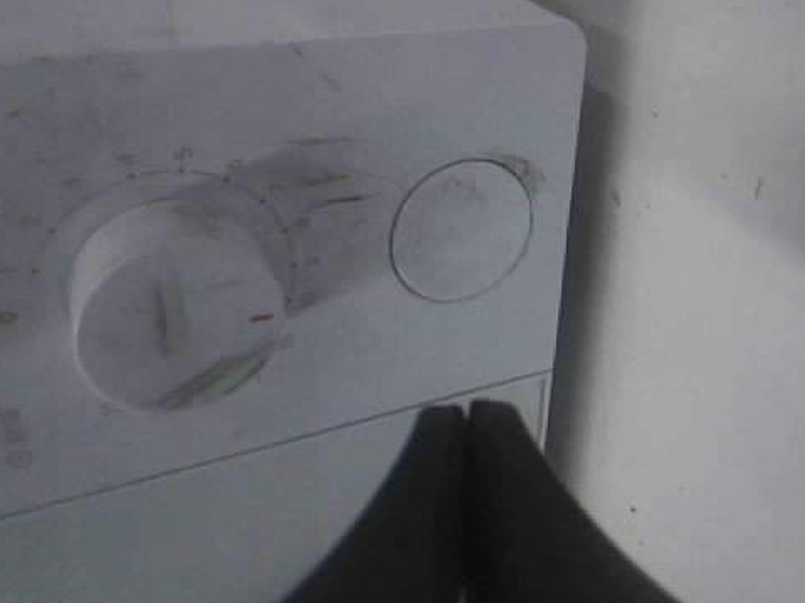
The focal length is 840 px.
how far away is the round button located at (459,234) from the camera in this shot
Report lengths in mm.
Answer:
189 millimeters
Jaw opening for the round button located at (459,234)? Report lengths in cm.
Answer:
3.4 centimeters
